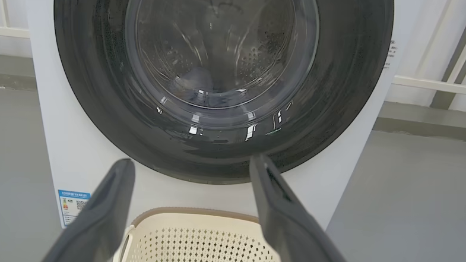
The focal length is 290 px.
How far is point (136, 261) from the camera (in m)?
0.523
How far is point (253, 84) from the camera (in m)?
0.497
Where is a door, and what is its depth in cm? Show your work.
Pixel: (94, 54)
Opposite edges: (57, 44), (389, 44)
Size in pixels = 389 − 57 = 332 px
Physical size ≈ 47.1 cm
Distance from the camera = focal length × physical size / size in pixels = 290 × 47.1 / 332 = 41.1 cm
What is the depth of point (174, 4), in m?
0.447
